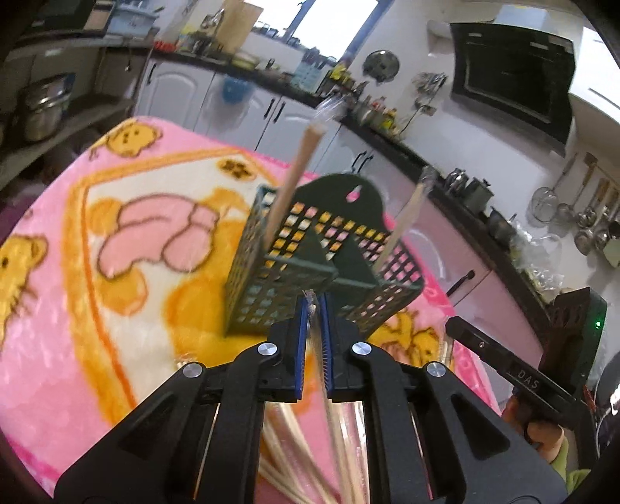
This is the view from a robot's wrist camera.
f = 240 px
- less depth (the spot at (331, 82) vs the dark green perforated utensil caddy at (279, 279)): The dark green perforated utensil caddy at (279, 279).
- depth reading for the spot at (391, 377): 0.06 metres.
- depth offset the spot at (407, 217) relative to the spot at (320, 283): 0.07 metres.
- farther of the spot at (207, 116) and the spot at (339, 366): The spot at (207, 116).
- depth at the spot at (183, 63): 0.86 metres.
